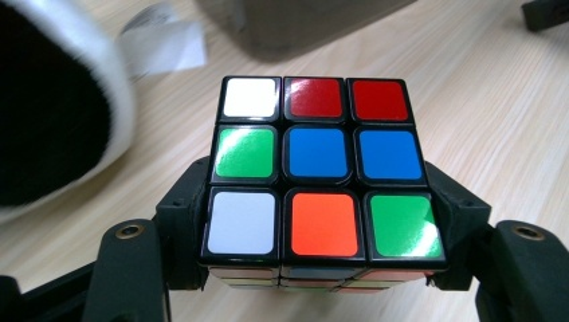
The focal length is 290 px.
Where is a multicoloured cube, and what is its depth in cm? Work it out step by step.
Position in the image: (321, 223)
Edges: (207, 182), (428, 186)
Apparent size = √((428 − 207)² + (186 − 182)²) = 221 px
Actual size ≈ 5.1 cm
Depth = focal length × actual size / apparent size = 290 × 5.1 / 221 = 6.7 cm
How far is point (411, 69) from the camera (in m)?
0.213
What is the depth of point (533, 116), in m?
0.190
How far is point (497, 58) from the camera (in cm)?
22.0
